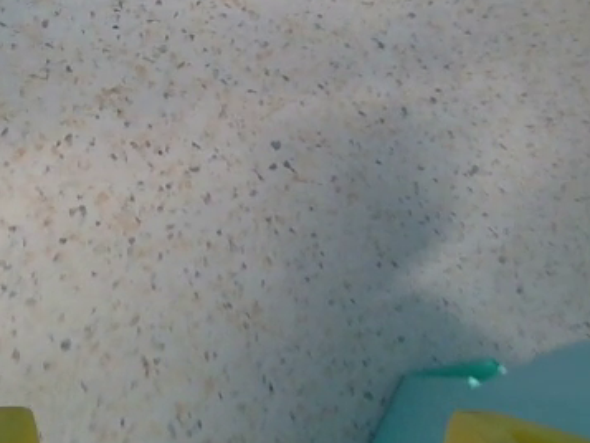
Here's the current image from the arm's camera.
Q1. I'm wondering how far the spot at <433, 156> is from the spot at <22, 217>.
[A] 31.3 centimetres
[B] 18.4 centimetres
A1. B

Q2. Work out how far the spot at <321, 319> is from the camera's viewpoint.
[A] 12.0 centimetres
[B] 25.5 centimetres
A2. B

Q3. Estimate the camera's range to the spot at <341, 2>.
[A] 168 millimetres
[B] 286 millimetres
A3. B

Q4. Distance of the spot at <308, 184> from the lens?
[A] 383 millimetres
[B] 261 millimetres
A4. B

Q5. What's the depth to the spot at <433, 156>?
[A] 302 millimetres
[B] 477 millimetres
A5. A

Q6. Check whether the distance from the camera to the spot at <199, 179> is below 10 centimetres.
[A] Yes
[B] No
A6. B

